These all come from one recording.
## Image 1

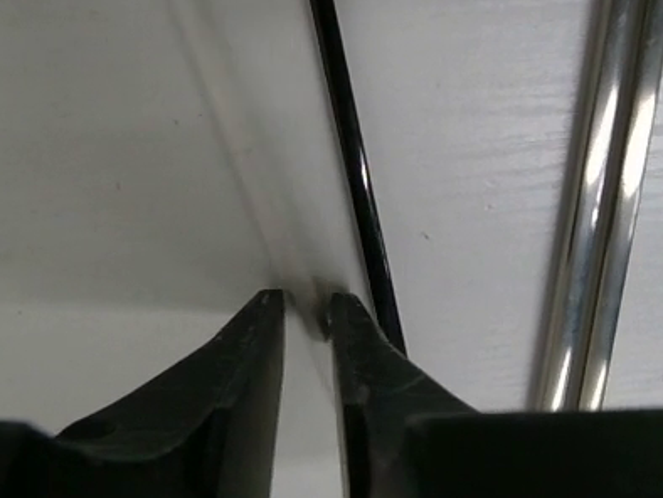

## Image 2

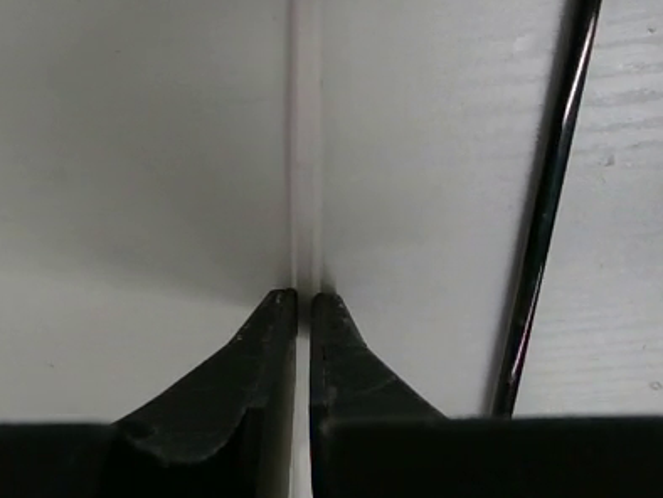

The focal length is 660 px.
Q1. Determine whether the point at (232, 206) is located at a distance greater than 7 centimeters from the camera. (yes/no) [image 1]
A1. Yes.

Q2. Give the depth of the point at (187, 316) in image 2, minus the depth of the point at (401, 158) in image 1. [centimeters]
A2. 2.6 centimeters.

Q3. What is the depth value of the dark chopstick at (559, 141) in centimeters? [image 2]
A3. 11.9 centimeters.

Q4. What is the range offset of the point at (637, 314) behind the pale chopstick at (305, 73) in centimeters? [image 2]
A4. 2.9 centimeters.

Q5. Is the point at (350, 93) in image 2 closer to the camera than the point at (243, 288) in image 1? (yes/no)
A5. Yes.

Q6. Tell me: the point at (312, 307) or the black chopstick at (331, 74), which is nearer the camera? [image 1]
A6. The black chopstick at (331, 74).

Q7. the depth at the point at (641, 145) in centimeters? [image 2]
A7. 11.9 centimeters.

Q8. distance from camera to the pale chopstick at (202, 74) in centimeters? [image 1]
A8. 12.3 centimeters.

